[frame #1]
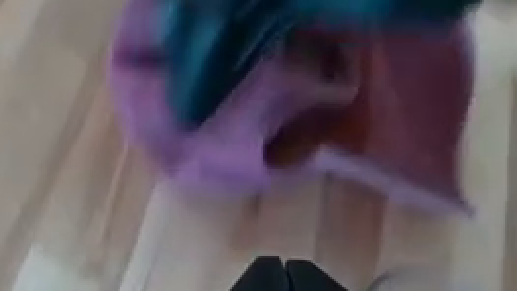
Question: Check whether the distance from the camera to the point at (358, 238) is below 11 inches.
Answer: No.

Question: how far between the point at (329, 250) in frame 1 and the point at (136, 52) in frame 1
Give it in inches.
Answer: ~5.8 inches.

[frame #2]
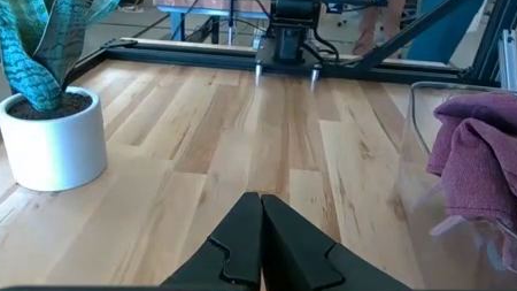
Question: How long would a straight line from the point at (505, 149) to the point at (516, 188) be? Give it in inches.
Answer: ~0.8 inches.

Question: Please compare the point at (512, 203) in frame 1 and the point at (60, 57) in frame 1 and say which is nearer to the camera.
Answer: The point at (60, 57) in frame 1.

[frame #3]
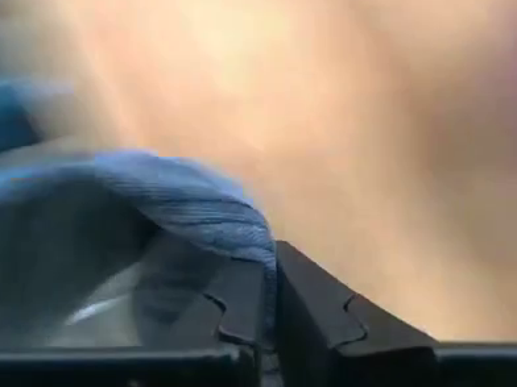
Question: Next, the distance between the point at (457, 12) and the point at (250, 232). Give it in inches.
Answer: ~5.7 inches.

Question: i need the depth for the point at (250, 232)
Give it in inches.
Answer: ~3.9 inches.

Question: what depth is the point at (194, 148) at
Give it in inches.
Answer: ~9.7 inches.

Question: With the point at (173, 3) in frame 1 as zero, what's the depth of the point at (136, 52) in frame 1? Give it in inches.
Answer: ~1.7 inches.

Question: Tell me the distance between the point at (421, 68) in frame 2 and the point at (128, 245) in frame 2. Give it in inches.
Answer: ~27.5 inches.

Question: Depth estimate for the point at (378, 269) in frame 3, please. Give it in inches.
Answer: ~8.8 inches.

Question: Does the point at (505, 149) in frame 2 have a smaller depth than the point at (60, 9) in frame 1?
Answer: Yes.

